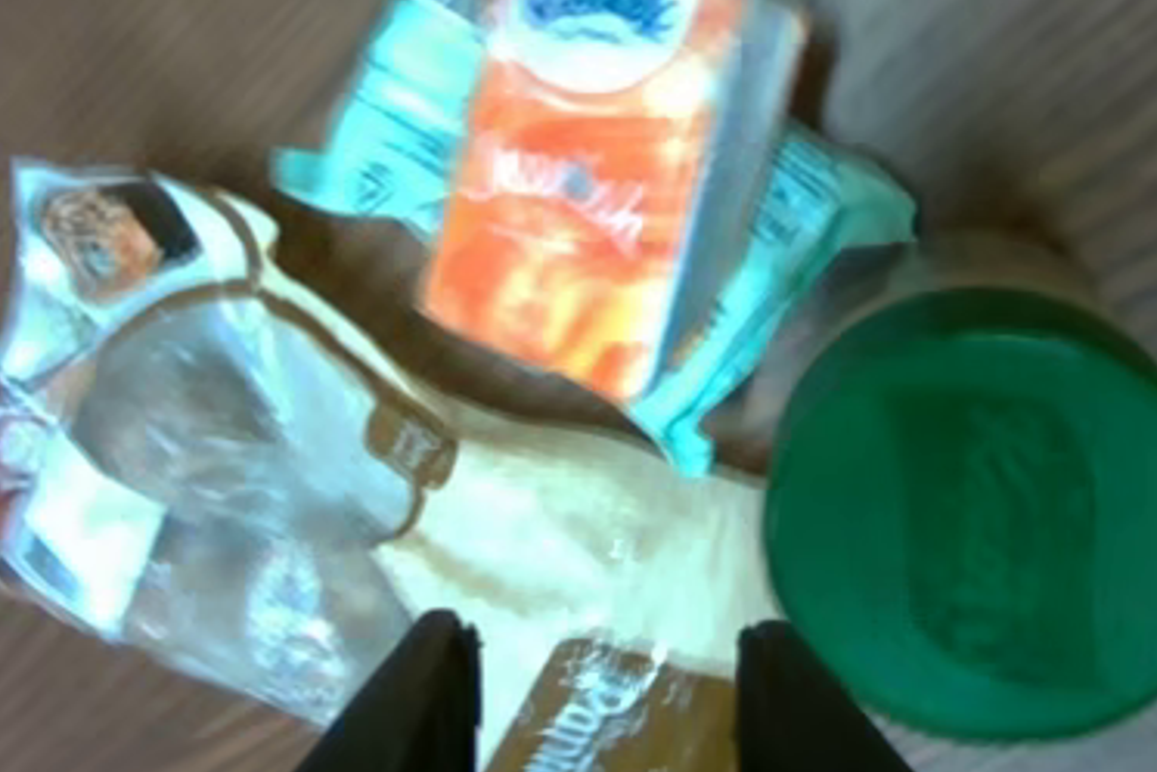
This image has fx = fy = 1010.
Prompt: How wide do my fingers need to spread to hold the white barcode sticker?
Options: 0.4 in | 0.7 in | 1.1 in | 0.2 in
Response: 1.1 in

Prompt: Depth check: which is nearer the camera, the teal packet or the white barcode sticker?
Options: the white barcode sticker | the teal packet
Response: the teal packet

